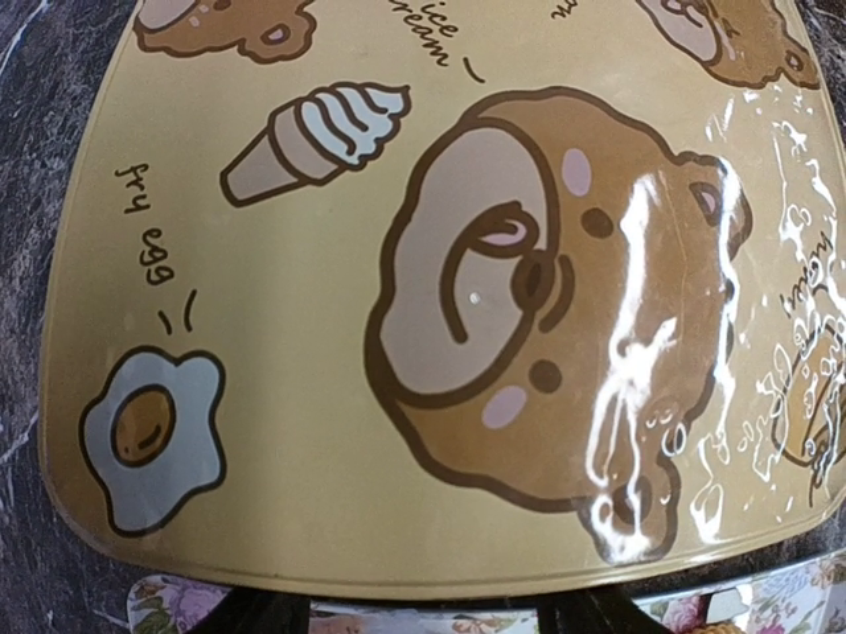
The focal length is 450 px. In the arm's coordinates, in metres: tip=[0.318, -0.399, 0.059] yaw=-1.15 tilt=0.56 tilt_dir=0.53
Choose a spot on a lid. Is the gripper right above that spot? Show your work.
Lid: pixel (447, 300)
Spot straight below the gripper: (423, 558)
Error right in the image ~ 0.006 m
Error up in the image ~ 0.053 m
Image right, in the arm's axes = (cos(yaw), sin(yaw)) = (cos(-1.15), sin(-1.15)) = (0.408, -0.913)
Image up, in the arm's axes = (-sin(yaw), cos(yaw)) = (0.913, 0.408)
Move = error right * image right + error up * image up = 0.006 * (0.408, -0.913) + 0.053 * (0.913, 0.408) = (0.051, 0.016) m
Target = tip + move = (0.318, -0.399) + (0.051, 0.016) = (0.369, -0.383) m
Length of the move = sqrt(0.051**2 + 0.016**2) = 0.053 m
Lined up (within 0.02 m)? 0.053 >= 0.02, so no
